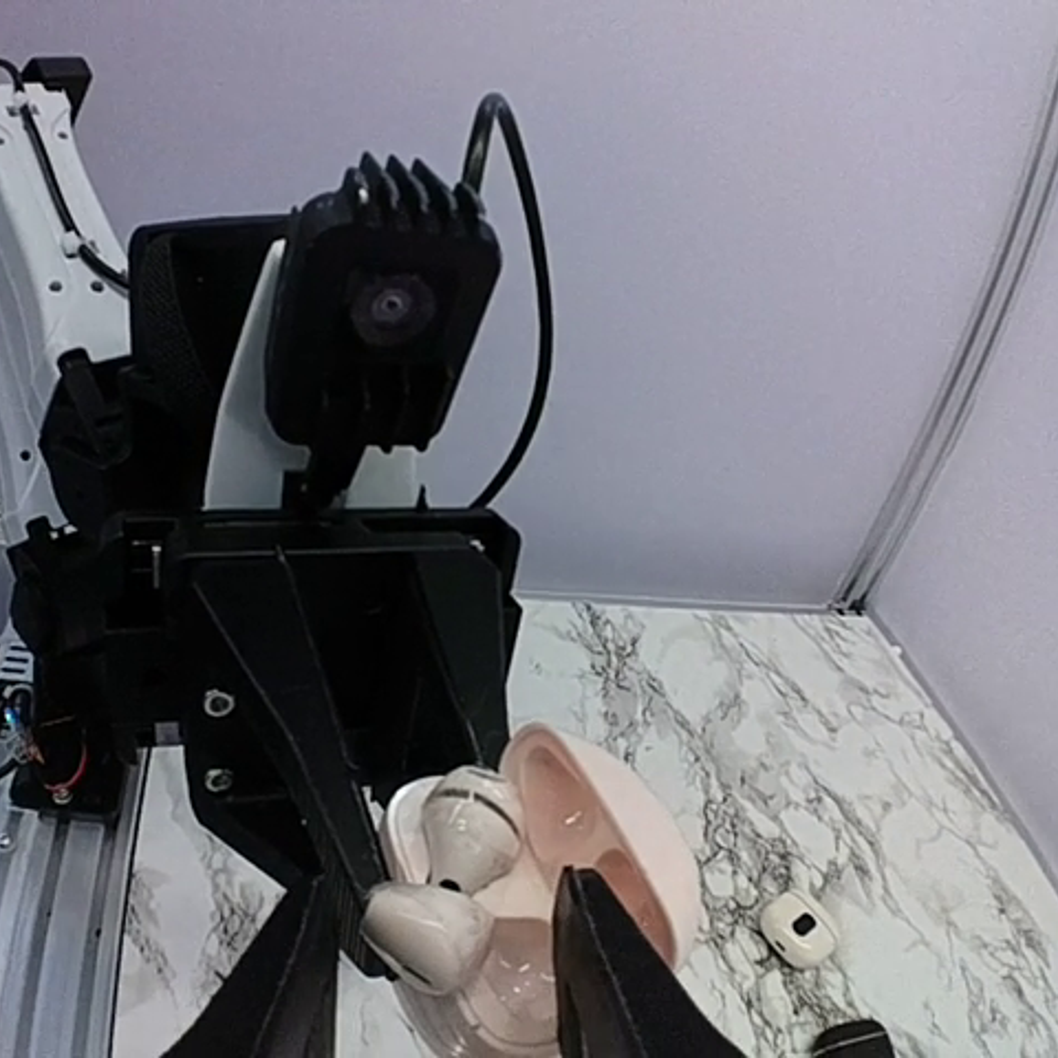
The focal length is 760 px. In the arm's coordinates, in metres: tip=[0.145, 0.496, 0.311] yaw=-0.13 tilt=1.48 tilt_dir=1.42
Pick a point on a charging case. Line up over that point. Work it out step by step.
Charging case: at (589, 814)
Where the gripper would land: (450, 908)
Offset right in the image ≈ 0.019 m
Offset up in the image ≈ 0.014 m
Image right, in the arm's axes = (cos(yaw), sin(yaw)) = (cos(-0.13), sin(-0.13)) = (0.992, -0.130)
Image up, in the arm's axes = (-sin(yaw), cos(yaw)) = (0.130, 0.992)
Move = offset right * image right + offset up * image up = 0.019 * (0.992, -0.130) + 0.014 * (0.130, 0.992) = (0.021, 0.011) m
Target = tip + move = (0.145, 0.496) + (0.021, 0.011) = (0.166, 0.507) m
Distance to move = sqrt(0.021^2 + 0.011^2) = 0.024 m
Lined up before the move (within 0.02 m)? 0.024 >= 0.02, so no
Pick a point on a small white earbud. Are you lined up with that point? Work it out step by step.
Small white earbud: at (472, 814)
Where the gripper would land: (450, 908)
Offset right in the image ≈ 0.002 m
Offset up in the image ≈ 0.013 m
Image right, in the arm's axes = (cos(yaw), sin(yaw)) = (cos(-0.13), sin(-0.13)) = (0.992, -0.130)
Image up, in the arm's axes = (-sin(yaw), cos(yaw)) = (0.130, 0.992)
Move = offset right * image right + offset up * image up = 0.002 * (0.992, -0.130) + 0.013 * (0.130, 0.992) = (0.004, 0.013) m
Target = tip + move = (0.145, 0.496) + (0.004, 0.013) = (0.149, 0.509) m
Distance to move = sqrt(0.004^2 + 0.013^2) = 0.014 m
Lined up (within 0.02 m)? 0.014 < 0.02, so yes
